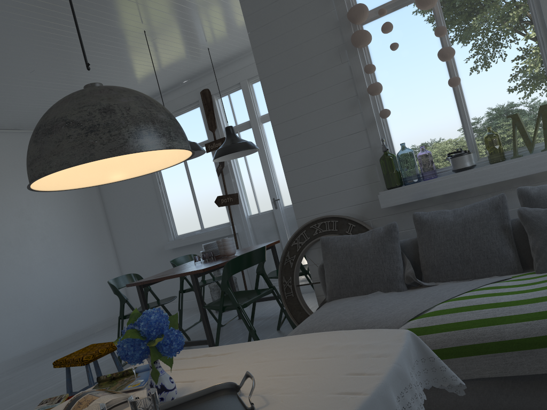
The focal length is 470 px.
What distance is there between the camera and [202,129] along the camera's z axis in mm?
7755

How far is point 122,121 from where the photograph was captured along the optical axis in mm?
1520

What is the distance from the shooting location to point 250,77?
7090mm

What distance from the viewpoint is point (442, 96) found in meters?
3.69

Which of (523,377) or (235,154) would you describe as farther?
(235,154)

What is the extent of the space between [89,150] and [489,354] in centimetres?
203

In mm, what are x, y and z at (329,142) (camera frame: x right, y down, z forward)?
(491, -617, 4124)

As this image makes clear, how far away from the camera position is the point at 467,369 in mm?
2365

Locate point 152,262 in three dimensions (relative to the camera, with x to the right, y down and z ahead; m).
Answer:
(-2.21, 0.89, 8.64)

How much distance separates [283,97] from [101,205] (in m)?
5.90

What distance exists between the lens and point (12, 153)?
25.5 feet

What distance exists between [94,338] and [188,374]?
6.37 meters

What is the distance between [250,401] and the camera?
1466 millimetres

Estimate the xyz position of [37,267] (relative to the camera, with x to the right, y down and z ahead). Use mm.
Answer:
(-3845, 881, 7705)

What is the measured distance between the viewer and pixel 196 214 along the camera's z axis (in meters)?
8.06

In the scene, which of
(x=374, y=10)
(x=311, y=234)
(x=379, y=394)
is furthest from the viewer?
(x=311, y=234)

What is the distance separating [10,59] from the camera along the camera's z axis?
5.31 metres

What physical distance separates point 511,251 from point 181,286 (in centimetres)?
430

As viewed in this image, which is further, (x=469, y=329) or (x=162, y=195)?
(x=162, y=195)

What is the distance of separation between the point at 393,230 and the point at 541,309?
123 cm

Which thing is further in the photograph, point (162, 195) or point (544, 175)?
point (162, 195)

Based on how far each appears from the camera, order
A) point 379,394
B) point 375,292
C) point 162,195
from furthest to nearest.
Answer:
point 162,195 → point 375,292 → point 379,394

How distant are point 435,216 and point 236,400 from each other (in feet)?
7.39
